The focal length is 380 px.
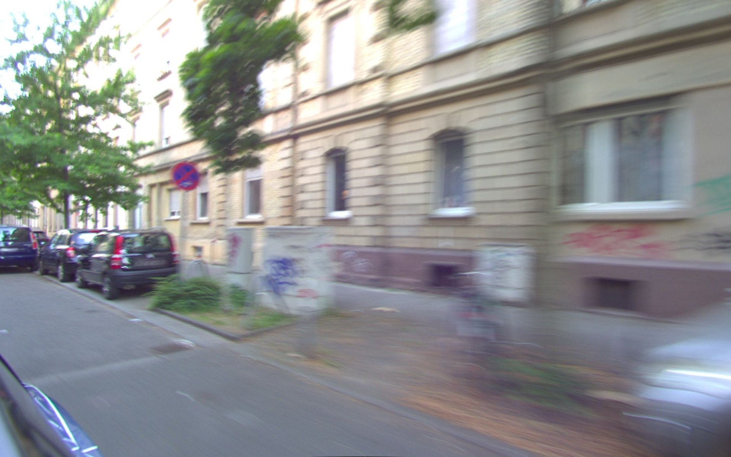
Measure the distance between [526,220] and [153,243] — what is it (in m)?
8.15

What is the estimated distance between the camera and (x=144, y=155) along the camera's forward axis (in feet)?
64.8

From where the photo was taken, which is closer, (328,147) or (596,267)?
(596,267)

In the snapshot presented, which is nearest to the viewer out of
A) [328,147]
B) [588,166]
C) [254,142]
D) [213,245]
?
[588,166]

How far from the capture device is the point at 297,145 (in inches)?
456

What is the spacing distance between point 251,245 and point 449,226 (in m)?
4.32

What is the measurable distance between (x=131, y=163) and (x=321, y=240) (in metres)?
14.6

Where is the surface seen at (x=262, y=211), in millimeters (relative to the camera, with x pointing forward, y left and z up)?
(12518, 3202, 519)

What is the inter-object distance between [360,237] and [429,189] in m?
2.17

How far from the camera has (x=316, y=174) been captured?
10786mm

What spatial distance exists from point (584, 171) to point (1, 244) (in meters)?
16.9

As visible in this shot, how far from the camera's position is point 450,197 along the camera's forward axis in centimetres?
882

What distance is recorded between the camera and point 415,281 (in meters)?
8.61

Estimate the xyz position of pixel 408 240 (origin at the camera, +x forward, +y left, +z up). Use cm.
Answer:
(892, -114, -29)

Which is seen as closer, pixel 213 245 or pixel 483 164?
pixel 483 164

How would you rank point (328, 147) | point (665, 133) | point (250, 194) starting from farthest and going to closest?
point (250, 194)
point (328, 147)
point (665, 133)

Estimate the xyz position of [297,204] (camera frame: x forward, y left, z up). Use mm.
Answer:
(11552, 1890, 671)

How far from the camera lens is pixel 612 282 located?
20.7ft

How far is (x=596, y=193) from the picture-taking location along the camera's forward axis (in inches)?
257

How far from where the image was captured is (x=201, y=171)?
7.52m

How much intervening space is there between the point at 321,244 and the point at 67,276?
8844mm

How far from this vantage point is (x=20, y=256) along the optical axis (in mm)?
12851

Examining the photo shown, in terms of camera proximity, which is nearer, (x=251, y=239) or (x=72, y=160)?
(x=251, y=239)
